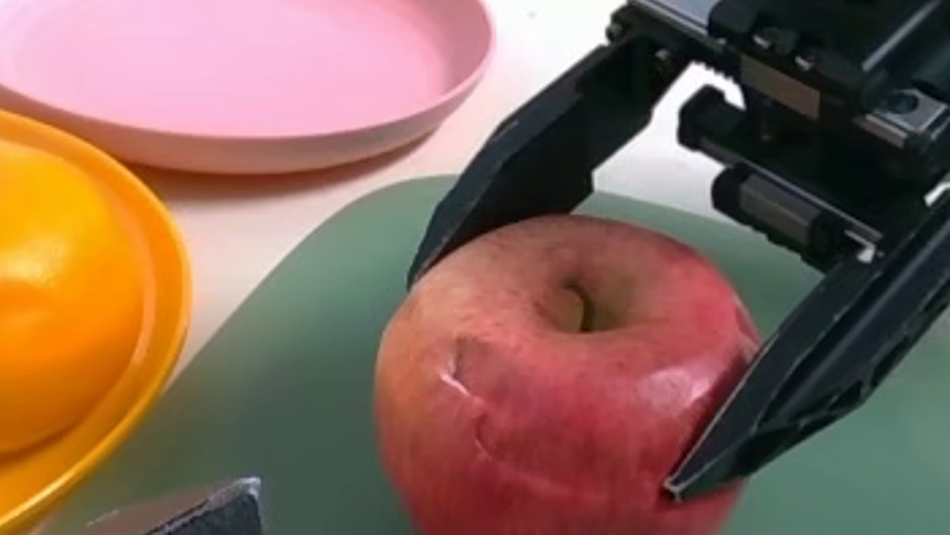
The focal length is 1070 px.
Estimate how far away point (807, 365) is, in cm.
18.4
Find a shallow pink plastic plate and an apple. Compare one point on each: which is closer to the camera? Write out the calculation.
Shallow pink plastic plate: pixel (210, 39), depth ≈ 40.0 cm
Apple: pixel (560, 357), depth ≈ 18.6 cm
Compare the depths: 18.6 < 40.0
Closer: apple
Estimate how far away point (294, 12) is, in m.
0.430
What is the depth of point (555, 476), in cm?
18.5
